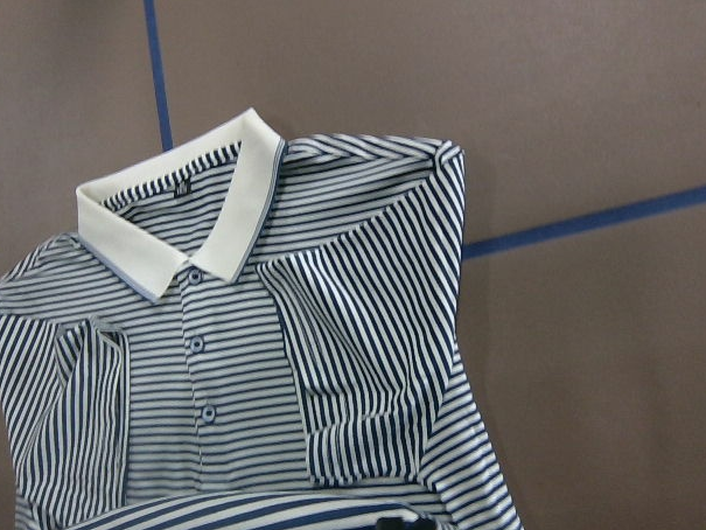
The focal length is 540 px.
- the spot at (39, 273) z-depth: 0.46 meters
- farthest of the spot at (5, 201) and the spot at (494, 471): the spot at (5, 201)
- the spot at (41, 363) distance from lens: 0.45 meters
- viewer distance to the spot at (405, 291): 0.34 meters
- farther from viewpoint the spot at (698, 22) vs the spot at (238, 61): the spot at (238, 61)
